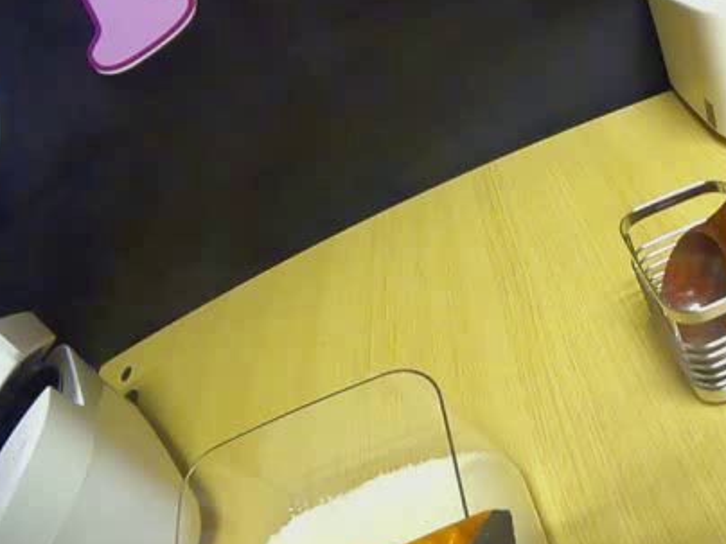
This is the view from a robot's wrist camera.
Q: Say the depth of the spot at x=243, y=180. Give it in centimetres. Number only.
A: 61.8
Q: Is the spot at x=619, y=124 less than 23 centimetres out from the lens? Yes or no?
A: No
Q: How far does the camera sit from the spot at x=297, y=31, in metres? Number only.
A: 0.490
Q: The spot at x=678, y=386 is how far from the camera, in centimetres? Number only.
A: 30.4
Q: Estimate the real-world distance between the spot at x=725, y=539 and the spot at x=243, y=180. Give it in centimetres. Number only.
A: 56.4
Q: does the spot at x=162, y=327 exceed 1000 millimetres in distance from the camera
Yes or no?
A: No
